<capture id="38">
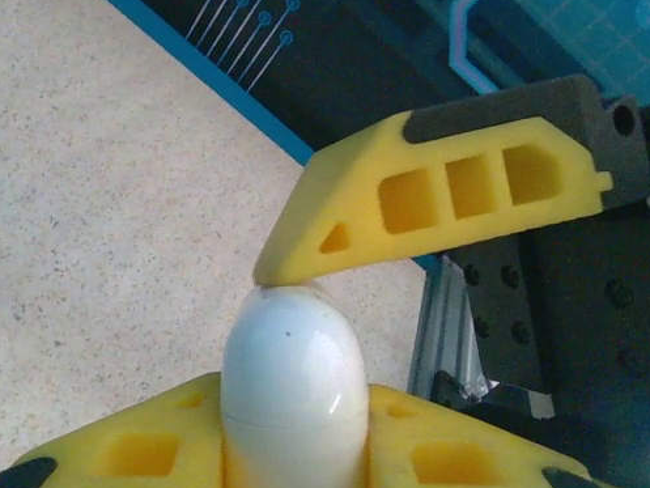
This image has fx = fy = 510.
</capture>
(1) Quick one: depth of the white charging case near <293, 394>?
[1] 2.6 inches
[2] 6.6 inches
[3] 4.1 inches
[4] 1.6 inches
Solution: [1] 2.6 inches
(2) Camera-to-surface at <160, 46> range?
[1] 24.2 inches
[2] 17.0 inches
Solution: [1] 24.2 inches
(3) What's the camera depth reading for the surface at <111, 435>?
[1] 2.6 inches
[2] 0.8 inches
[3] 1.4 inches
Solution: [1] 2.6 inches
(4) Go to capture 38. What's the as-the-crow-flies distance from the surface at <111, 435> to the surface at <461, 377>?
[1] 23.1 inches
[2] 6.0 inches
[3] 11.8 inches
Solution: [1] 23.1 inches
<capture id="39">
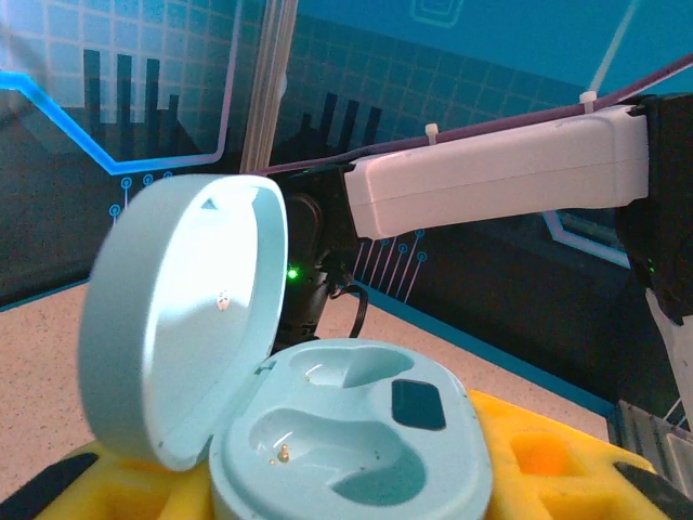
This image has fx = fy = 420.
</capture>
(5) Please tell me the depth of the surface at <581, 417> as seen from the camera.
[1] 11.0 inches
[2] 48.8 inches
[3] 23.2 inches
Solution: [3] 23.2 inches
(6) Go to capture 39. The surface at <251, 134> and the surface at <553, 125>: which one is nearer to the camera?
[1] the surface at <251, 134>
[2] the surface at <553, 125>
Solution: [2] the surface at <553, 125>
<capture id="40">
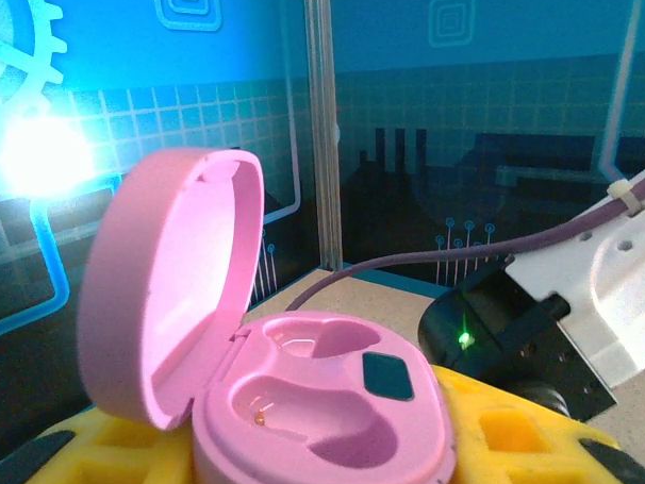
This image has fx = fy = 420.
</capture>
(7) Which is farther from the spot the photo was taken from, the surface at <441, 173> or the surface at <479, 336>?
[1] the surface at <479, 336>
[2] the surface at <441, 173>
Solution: [2] the surface at <441, 173>
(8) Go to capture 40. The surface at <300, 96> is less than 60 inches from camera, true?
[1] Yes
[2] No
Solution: [1] Yes
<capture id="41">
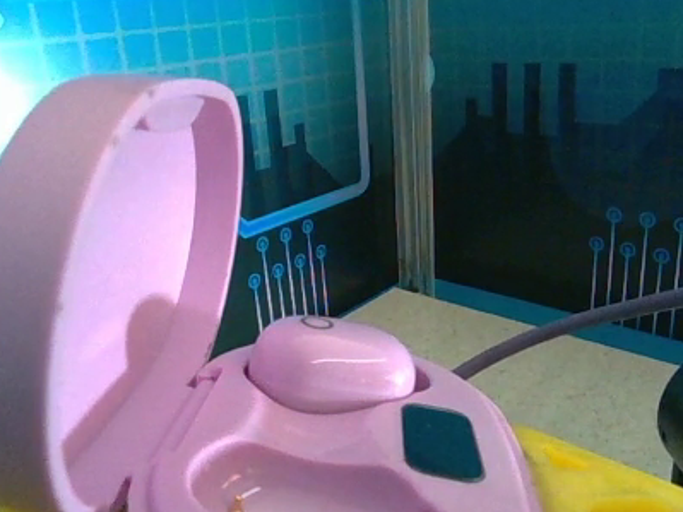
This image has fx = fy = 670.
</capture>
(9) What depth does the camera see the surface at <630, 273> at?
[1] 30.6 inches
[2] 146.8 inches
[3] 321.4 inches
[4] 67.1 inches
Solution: [1] 30.6 inches
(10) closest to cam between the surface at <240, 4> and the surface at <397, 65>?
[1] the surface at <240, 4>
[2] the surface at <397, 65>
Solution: [1] the surface at <240, 4>
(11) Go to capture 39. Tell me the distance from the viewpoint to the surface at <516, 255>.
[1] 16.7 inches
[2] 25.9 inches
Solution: [2] 25.9 inches
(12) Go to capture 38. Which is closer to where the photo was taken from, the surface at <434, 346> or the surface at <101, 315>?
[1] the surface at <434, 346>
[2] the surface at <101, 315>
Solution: [2] the surface at <101, 315>
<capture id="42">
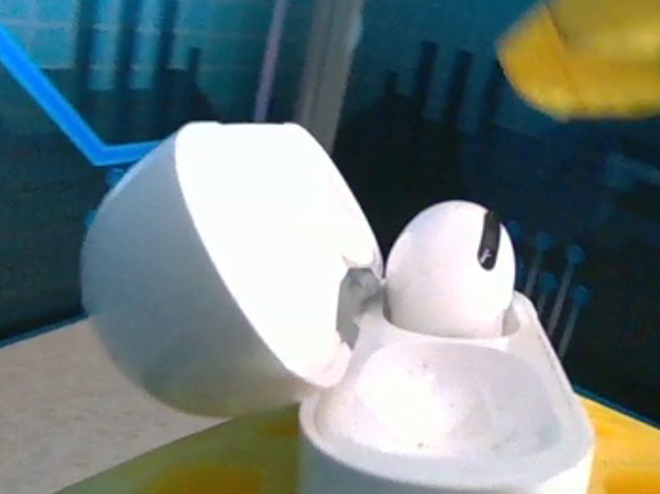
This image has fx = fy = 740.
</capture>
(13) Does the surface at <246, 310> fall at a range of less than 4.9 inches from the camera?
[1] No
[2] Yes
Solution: [2] Yes
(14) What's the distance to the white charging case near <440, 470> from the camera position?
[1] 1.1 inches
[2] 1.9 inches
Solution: [2] 1.9 inches
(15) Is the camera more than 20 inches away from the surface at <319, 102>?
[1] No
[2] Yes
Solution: [2] Yes
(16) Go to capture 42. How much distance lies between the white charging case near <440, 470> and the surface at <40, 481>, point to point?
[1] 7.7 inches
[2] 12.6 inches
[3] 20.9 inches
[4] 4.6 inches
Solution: [3] 20.9 inches
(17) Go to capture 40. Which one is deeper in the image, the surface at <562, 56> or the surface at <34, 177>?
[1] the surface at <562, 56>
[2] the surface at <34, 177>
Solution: [1] the surface at <562, 56>
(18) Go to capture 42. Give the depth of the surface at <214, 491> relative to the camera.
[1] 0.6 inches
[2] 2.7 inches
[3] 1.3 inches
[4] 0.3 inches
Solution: [2] 2.7 inches
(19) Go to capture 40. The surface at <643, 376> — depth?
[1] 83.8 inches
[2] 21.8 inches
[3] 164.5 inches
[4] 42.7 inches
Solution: [2] 21.8 inches
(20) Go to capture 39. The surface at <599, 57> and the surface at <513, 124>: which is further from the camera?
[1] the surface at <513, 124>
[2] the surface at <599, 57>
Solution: [2] the surface at <599, 57>
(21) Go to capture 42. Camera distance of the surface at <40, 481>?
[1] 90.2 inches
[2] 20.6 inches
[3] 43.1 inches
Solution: [2] 20.6 inches
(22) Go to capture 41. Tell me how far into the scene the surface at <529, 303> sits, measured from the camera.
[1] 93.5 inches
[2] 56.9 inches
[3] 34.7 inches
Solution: [3] 34.7 inches
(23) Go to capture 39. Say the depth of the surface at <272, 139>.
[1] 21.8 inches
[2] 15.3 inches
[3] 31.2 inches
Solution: [3] 31.2 inches
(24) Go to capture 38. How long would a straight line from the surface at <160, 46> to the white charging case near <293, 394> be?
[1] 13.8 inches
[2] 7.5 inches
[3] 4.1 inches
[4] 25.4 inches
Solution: [4] 25.4 inches
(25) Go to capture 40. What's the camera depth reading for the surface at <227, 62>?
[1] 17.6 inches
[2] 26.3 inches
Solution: [2] 26.3 inches
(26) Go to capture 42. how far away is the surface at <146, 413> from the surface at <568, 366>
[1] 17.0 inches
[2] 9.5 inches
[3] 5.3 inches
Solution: [1] 17.0 inches
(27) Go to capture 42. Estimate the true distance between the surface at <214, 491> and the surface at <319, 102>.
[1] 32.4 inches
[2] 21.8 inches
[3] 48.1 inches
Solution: [1] 32.4 inches
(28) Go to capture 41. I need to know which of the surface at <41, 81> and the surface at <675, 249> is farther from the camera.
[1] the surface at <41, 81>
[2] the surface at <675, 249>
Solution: [2] the surface at <675, 249>
